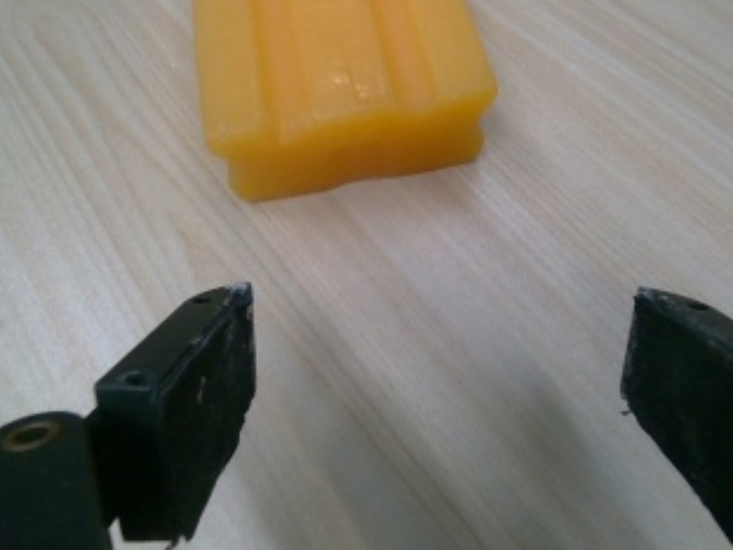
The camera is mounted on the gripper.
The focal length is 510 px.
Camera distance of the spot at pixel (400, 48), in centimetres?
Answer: Around 12.8 cm.
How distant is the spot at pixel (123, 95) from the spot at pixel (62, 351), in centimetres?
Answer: About 8.3 cm.
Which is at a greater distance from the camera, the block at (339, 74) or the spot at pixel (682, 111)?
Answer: the spot at pixel (682, 111)
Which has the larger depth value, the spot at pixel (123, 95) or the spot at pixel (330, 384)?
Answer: My answer is the spot at pixel (123, 95).
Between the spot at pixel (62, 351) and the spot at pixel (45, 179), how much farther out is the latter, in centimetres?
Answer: The gap is 2.0 cm.
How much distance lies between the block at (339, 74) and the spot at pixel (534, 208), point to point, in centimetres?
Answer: Best guess: 6.3 cm.
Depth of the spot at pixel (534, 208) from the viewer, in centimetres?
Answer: Depth: 14.1 cm.
